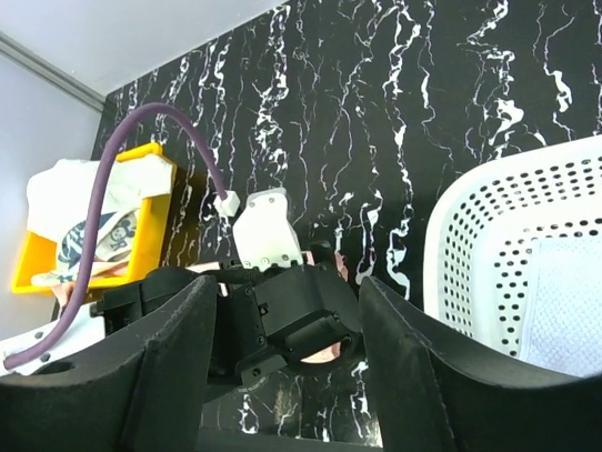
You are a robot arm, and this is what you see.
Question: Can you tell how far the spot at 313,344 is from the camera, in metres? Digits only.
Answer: 0.296

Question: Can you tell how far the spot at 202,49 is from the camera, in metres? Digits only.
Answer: 0.871

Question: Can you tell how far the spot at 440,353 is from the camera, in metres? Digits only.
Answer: 0.083

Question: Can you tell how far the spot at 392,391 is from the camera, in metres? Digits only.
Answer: 0.106

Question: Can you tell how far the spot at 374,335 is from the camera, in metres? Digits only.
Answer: 0.127

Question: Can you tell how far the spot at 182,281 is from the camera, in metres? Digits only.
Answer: 0.283

